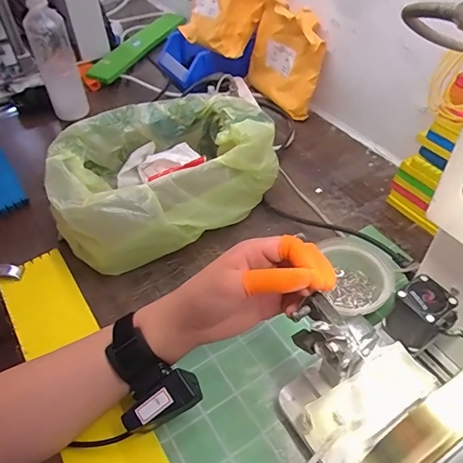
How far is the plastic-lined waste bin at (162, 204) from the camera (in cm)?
58.9
